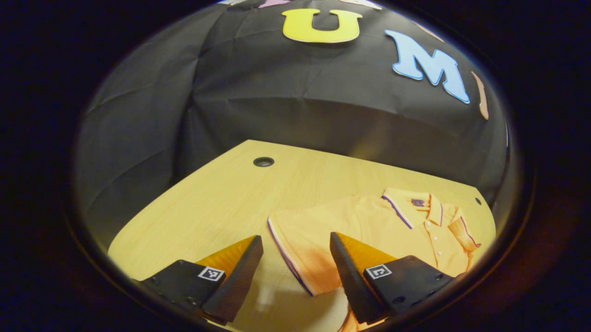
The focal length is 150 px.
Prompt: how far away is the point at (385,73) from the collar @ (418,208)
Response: Roughly 47.8 cm

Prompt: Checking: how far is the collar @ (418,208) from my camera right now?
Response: Roughly 24.3 cm

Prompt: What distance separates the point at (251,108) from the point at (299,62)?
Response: Roughly 30.2 cm

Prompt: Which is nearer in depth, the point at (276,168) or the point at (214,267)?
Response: The point at (214,267)

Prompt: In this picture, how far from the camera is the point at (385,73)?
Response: Roughly 32.2 cm

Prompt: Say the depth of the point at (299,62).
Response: Roughly 43.2 cm

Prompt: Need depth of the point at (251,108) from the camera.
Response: Roughly 56.4 cm

